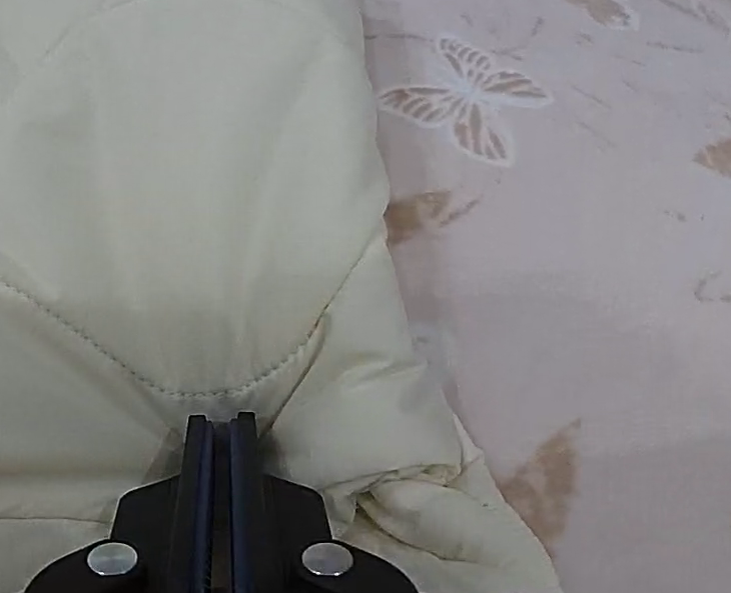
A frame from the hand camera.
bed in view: True
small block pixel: Not in the image
